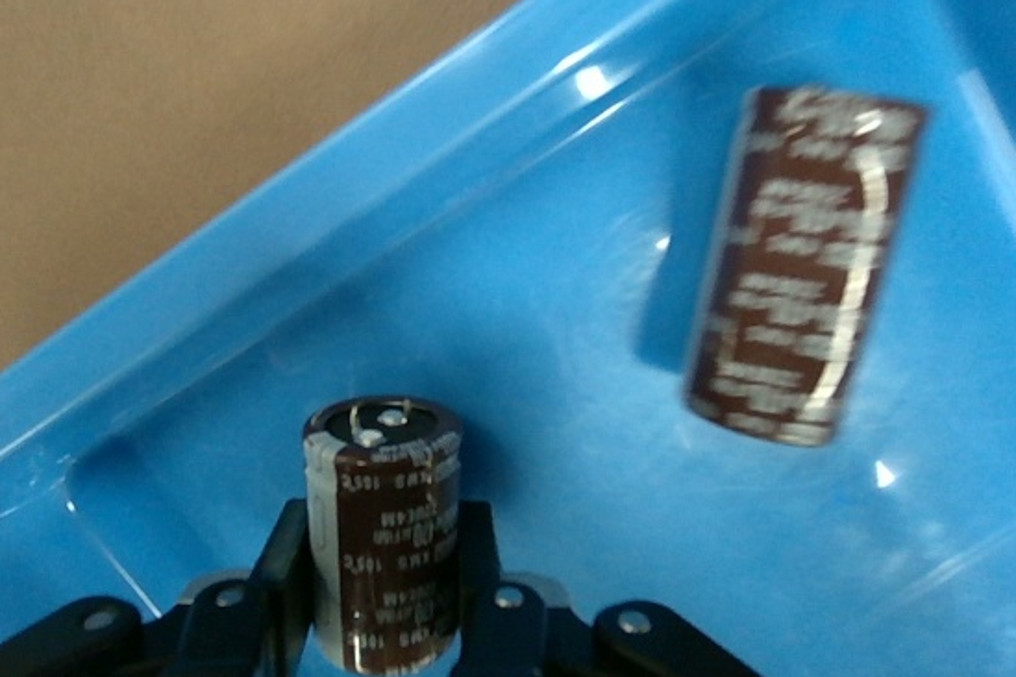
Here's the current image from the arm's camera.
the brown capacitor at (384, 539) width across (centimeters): 2.8
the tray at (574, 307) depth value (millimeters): 152
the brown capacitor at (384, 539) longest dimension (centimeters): 5.2
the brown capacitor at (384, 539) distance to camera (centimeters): 12.6
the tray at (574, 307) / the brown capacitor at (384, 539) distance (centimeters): 6.2
